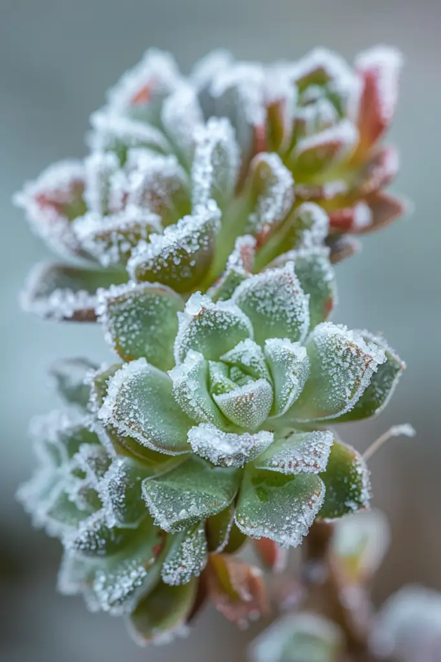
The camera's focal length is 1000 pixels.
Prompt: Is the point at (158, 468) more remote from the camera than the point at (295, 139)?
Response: Nope

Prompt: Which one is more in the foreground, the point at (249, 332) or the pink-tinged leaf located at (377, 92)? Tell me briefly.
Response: It looks like the point at (249, 332) is nearer.

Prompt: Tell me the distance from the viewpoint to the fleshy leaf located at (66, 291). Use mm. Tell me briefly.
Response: Roughly 138 millimeters from the viewpoint.

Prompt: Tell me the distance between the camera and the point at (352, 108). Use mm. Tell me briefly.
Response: 148 millimeters.

